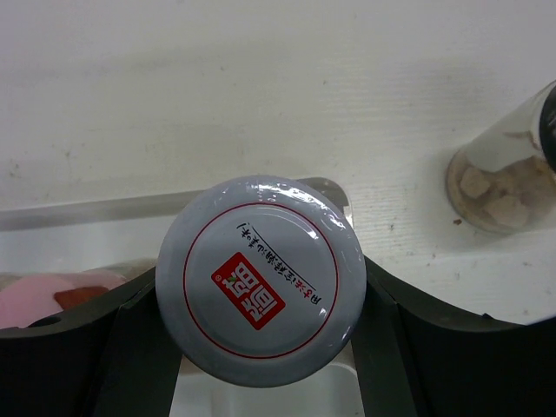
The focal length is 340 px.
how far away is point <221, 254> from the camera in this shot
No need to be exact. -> Around 10 cm.
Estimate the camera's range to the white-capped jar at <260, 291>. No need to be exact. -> Around 10 cm.
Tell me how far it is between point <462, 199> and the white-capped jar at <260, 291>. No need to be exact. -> Around 16 cm.
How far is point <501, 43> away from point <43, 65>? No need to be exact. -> Around 34 cm.
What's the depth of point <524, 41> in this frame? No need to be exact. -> Around 24 cm.
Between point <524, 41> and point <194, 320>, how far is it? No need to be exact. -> Around 29 cm.
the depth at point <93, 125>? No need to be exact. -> Around 25 cm.
